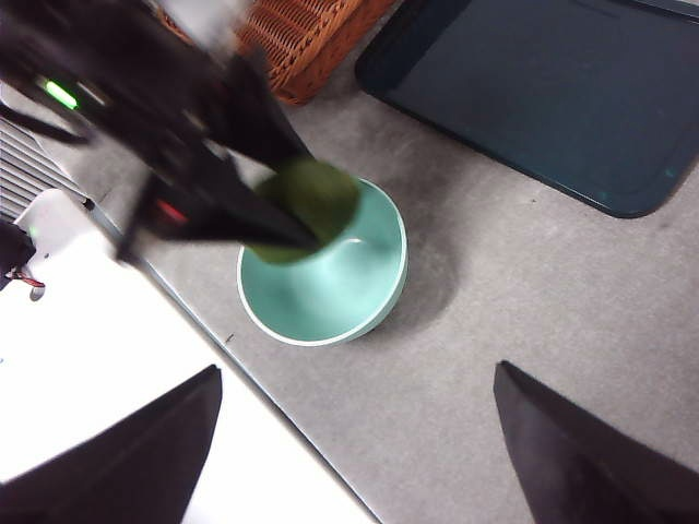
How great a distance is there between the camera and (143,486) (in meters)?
0.087

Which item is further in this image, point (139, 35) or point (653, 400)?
point (653, 400)

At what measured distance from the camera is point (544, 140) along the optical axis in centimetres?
35.4

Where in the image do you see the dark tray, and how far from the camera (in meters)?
[546, 98], 0.365 meters

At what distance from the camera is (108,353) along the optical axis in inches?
16.76

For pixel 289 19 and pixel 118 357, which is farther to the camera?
pixel 289 19

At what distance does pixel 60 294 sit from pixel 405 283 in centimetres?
33.7

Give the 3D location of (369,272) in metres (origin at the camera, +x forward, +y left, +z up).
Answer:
(0.363, -0.008, -0.009)

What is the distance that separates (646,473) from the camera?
7.4 cm

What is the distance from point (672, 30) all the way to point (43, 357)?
1.896ft

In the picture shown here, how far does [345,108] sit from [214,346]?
231 mm

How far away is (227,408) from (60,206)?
30.6 cm

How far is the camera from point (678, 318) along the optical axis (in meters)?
0.290

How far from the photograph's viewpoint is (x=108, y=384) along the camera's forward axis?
41.4 cm

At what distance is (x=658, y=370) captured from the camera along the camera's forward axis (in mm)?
285

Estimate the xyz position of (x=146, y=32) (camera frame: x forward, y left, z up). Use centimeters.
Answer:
(19.1, 8.2, 8.8)

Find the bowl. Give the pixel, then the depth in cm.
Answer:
[340,296], 36.5 cm

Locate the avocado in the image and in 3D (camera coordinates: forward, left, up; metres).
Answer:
(307, 209), at (0.252, 0.026, 0.026)

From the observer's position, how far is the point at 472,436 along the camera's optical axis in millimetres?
306

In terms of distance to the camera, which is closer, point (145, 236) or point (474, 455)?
point (145, 236)
